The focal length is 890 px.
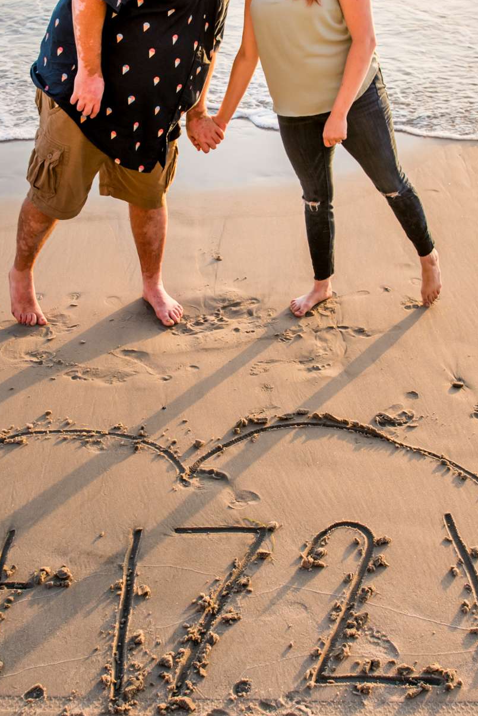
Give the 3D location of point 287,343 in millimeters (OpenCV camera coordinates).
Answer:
(207, -64, 3774)

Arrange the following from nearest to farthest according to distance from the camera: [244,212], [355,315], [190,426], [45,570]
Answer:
[45,570] < [190,426] < [355,315] < [244,212]

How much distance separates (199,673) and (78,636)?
0.37 metres

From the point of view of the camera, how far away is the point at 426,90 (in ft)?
19.6

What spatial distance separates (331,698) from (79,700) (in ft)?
2.21

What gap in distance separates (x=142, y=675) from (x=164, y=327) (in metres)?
1.72

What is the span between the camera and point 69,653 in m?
2.57

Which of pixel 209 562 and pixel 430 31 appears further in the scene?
pixel 430 31

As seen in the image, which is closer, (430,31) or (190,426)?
(190,426)

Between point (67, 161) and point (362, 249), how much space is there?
164 cm

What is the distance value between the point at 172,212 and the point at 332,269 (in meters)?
1.22

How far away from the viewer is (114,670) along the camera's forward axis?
8.28 ft

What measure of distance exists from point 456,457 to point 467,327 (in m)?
0.85

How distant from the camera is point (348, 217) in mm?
4688

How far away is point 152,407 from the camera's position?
3447 mm

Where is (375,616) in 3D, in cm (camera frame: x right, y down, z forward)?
(40, 75, 266)

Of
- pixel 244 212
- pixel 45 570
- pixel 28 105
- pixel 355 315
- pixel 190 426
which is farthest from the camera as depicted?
pixel 28 105

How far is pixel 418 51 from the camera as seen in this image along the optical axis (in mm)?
6521

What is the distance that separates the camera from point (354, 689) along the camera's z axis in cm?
247

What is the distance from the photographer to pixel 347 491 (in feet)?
10.1

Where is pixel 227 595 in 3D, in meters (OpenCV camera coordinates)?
(-0.04, 0.71, 2.73)

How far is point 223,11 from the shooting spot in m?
3.39

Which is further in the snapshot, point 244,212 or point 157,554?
point 244,212
